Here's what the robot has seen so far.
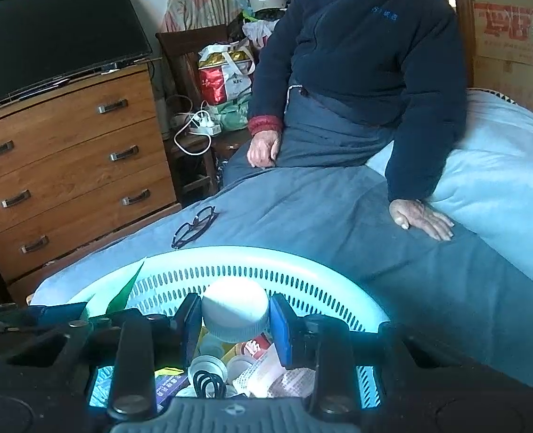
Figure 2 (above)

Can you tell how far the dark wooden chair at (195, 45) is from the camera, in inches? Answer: 63.9 inches.
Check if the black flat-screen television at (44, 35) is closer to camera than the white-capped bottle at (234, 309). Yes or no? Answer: No.
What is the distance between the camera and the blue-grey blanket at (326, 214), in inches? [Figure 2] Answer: 28.4 inches.
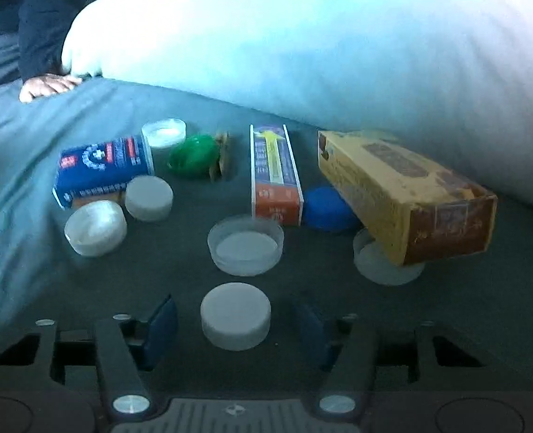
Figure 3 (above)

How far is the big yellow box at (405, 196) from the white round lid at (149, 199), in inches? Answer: 6.1 inches.
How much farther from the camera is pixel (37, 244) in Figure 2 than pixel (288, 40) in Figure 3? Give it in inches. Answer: 31.4 inches.
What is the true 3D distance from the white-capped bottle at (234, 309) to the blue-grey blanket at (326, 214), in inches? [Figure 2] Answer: 23.8 inches.
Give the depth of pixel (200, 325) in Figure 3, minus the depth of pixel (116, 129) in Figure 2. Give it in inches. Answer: -40.8 inches.
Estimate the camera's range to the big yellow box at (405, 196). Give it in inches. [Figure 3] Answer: 5.5 inches.
